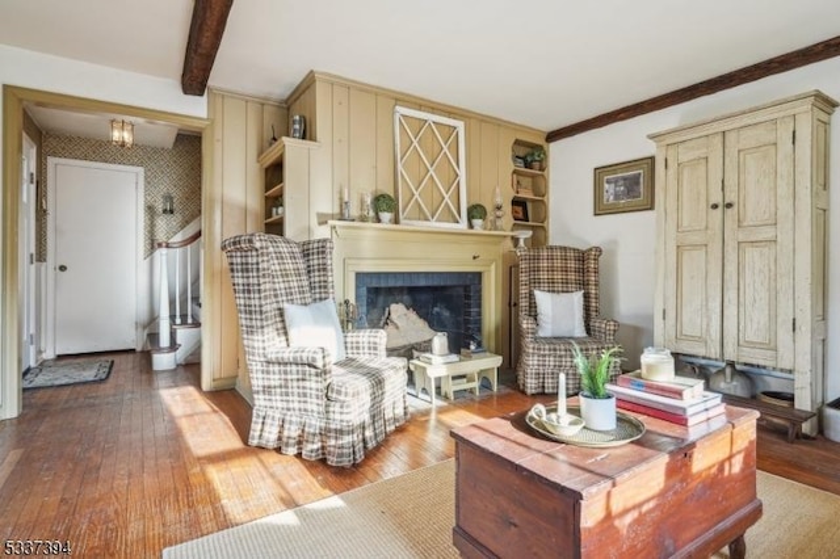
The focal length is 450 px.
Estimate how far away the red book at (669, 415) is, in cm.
152.1
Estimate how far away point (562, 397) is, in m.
1.406
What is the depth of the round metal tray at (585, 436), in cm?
135.5
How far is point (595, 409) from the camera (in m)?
1.392
